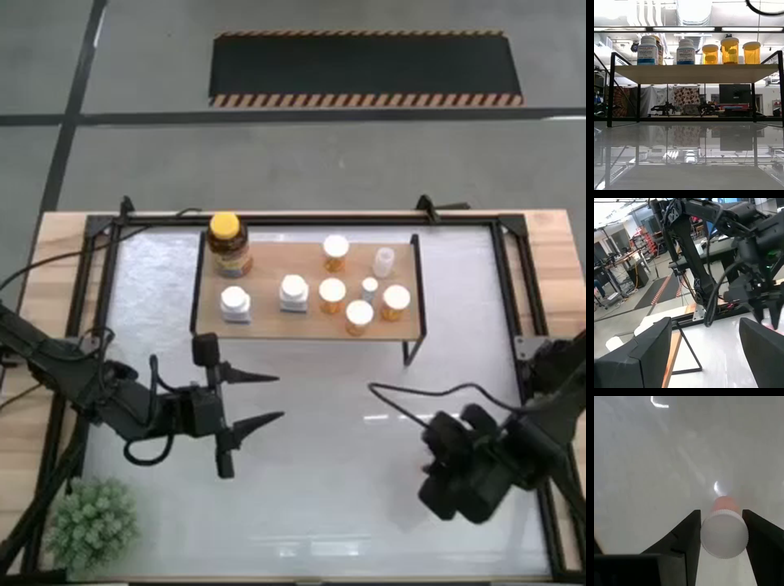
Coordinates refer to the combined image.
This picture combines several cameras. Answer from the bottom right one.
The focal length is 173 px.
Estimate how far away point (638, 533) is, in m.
0.227
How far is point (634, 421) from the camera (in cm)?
23.8
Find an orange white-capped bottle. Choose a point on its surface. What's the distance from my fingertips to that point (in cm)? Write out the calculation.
Where the fingertips would meet: at (727, 520), depth: about 10.9 cm
Orange white-capped bottle: at (724, 534), depth: about 8.4 cm
Forward = object depth - fingertip depth = 8.4 - 10.9 = -2.5 cm
Right of the fingertips: about -0.3 cm
Down from the fingertips: about 0.3 cm
Total distance = sqrt(forward^2 + right^2 + down^2) = sqrt((-2.5)^2 + (-0.3)^2 + 0.3^2) = 2.5 cm
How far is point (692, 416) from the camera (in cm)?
21.7
